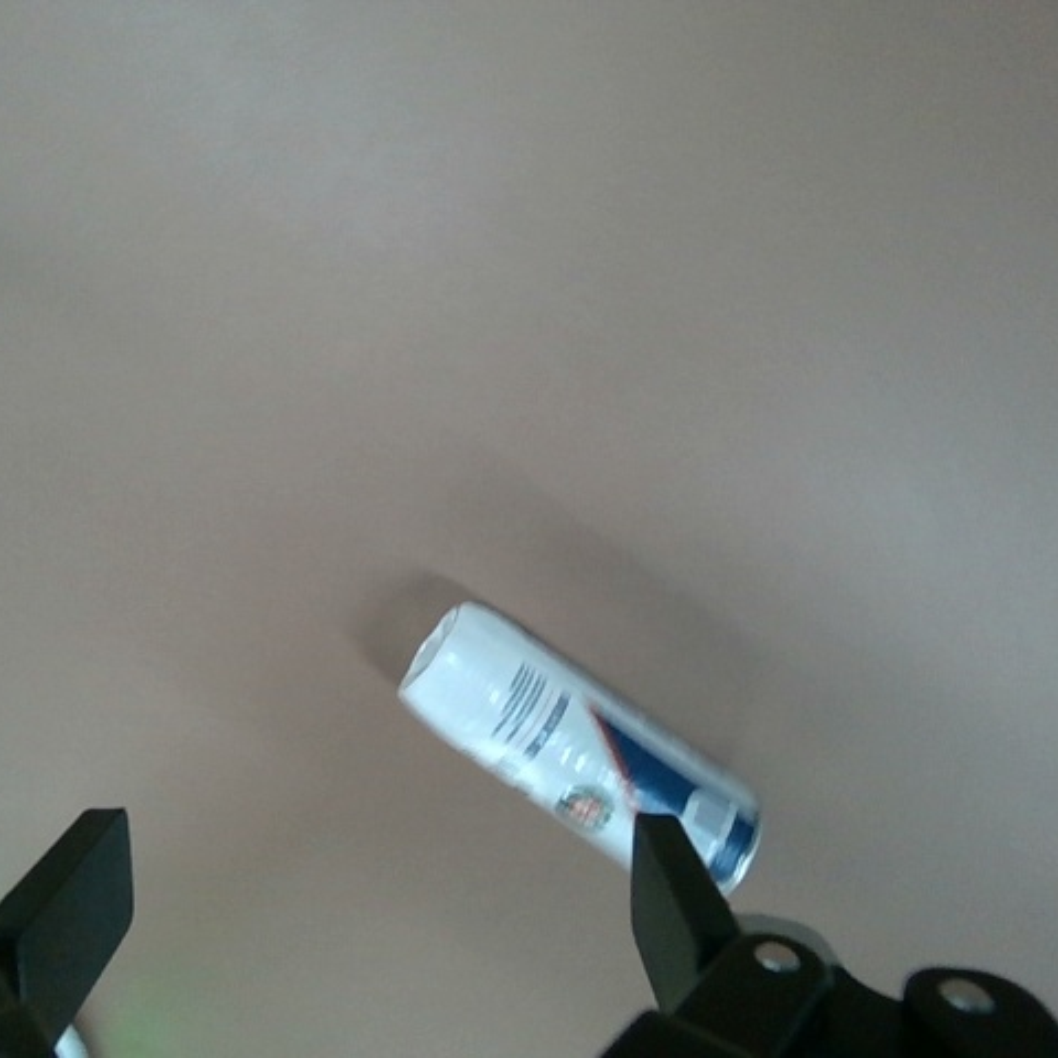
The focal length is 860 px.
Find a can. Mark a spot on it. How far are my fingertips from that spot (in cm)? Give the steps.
Where the fingertips would meet: pixel (380, 861), depth ≈ 16.4 cm
Can: pixel (499, 695), depth ≈ 45.2 cm
Ahead = object depth - fingertip depth = 45.2 - 16.4 = 28.8 cm
Right of the fingertips ≈ 4.5 cm
Down from the fingertips ≈ 2.1 cm
Straight-line distance = sqrt(ahead^2 + right^2 + down^2) = sqrt(28.8^2 + 4.5^2 + 2.1^2) = 29.2 cm
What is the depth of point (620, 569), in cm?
50.6
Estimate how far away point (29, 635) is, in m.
0.544
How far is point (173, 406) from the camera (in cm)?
50.1
